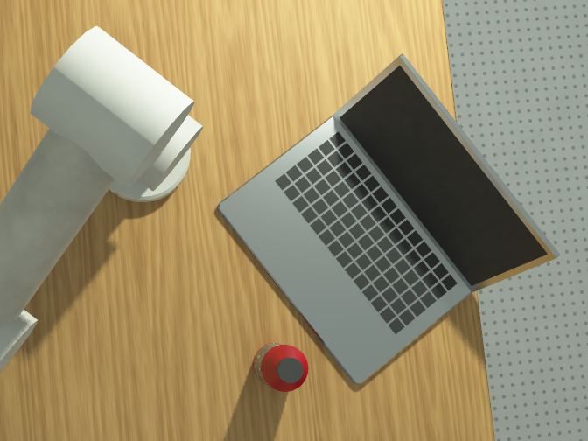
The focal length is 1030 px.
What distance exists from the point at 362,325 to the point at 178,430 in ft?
0.92

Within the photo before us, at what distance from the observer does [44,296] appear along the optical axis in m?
1.34

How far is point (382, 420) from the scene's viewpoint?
4.578ft

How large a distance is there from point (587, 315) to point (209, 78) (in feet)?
4.38

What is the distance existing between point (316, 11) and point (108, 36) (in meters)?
0.60

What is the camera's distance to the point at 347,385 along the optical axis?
4.569 feet

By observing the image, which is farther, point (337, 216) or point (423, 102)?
point (337, 216)

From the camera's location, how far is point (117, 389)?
1347 millimetres

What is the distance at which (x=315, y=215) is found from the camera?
139.4cm

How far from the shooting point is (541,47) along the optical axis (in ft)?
8.01

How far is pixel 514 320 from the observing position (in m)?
2.37

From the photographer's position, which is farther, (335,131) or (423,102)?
(335,131)

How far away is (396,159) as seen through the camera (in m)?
1.37

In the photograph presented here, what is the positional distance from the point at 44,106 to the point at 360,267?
0.64 metres

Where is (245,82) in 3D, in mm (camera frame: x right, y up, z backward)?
(-66, 188, -1410)

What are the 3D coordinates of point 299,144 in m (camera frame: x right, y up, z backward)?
(0.008, 0.102, -1.401)

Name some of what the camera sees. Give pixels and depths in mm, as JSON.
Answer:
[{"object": "bottle", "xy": [280, 367], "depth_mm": 1229}, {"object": "laptop", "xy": [383, 221], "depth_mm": 1407}]
